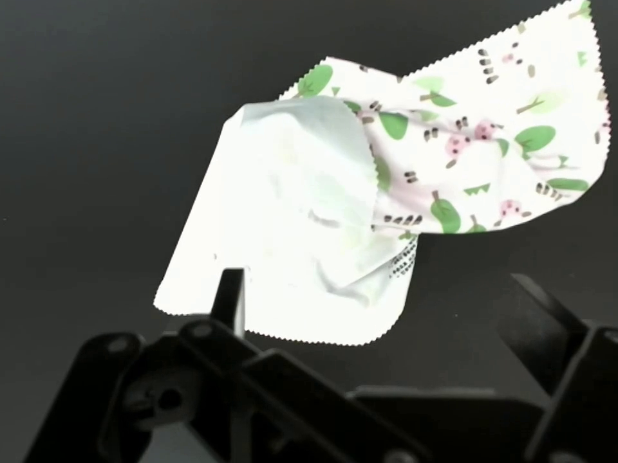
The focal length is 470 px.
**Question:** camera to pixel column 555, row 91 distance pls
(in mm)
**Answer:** 235

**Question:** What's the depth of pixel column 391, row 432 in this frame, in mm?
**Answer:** 75

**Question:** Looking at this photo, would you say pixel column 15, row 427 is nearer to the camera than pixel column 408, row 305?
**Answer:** nope

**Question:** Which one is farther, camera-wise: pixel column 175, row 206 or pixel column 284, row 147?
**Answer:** pixel column 175, row 206

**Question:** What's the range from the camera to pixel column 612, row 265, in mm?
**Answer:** 273

